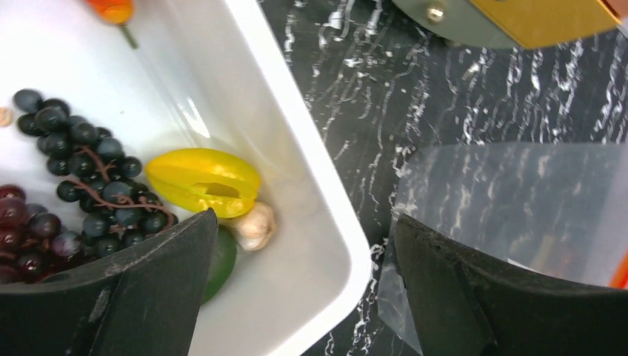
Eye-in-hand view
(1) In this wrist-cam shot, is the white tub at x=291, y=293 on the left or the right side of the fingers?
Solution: Left
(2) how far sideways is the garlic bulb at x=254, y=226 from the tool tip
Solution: 49 mm to the left
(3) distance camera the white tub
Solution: About 251 mm
